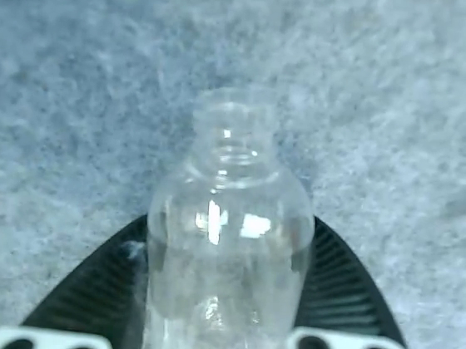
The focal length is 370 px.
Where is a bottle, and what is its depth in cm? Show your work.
Pixel: (231, 222)
Endpoints: (148, 219), (313, 220)
Apparent size = sqrt((313 - 148)**2 + (220 - 219)**2) = 165 px
Physical size ~ 4.9 cm
Distance from the camera = focal length * physical size / apparent size = 370 * 4.9 / 165 = 11.0 cm
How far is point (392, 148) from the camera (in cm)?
11.0
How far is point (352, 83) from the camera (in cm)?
10.3
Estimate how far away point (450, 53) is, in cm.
9.8
